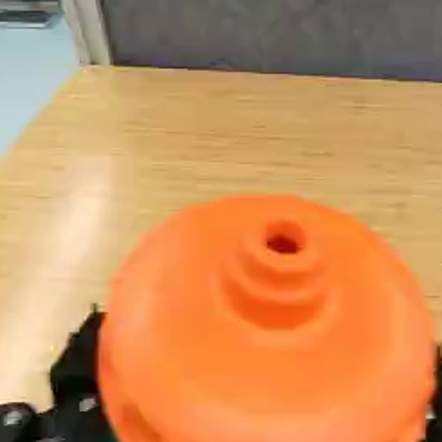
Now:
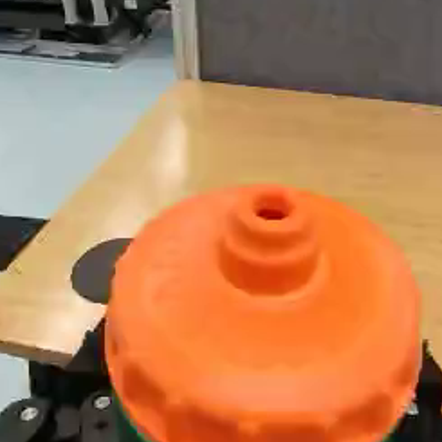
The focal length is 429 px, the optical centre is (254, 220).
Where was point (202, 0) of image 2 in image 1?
out of view
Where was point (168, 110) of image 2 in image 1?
[58, 125]
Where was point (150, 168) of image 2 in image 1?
[17, 243]
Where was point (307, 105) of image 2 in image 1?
[263, 99]
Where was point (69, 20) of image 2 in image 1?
out of view
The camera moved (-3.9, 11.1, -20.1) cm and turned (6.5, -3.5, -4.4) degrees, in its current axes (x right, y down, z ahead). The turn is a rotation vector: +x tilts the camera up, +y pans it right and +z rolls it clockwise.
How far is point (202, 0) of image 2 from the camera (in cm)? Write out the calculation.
In image 1: out of view, so can't triangulate
Depth ~ 73.0 cm
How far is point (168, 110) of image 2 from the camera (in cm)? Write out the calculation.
In image 1: (58, 125)
Lens distortion: small
Corrected for the turn = (58, 125) rotated by (-6.5, 3.5, 4.4) degrees = (98, 164)
Parallax in x = 98 - 168 = -70 px
Pixels from centre = 98 - 254 = -156 px
Depth = (focal length * move right - pixels from centre * move ahead) / parallax = (429 * (-3.9) - (-156) * (-20.1)) / (-70) = (-1673.1 - 3135.6) / (-70) = -4808.7 / (-70) = 68.7 cm
